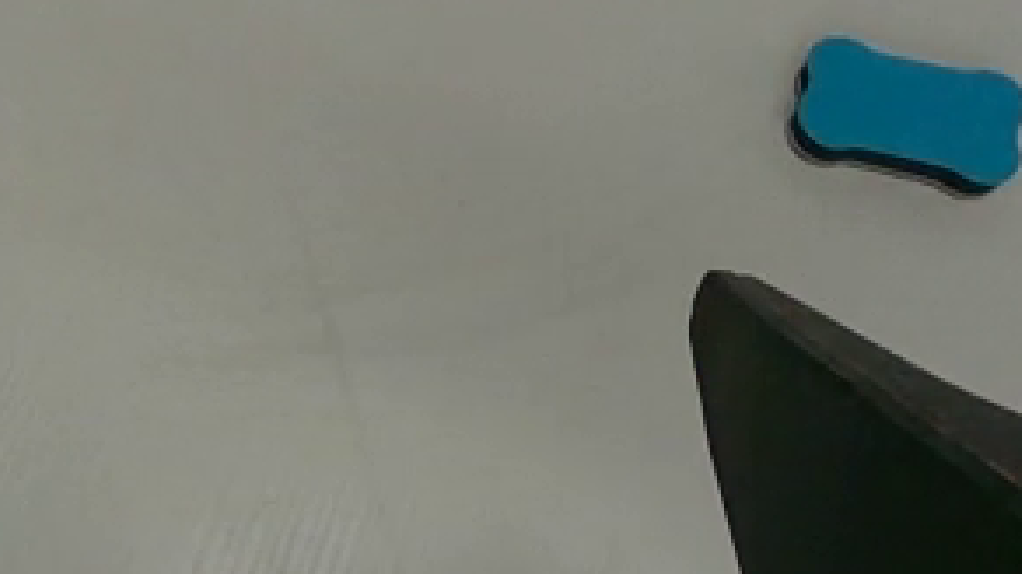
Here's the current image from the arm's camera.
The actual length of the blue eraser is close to 72 mm.
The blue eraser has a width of 39 mm.
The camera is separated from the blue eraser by 449 mm.
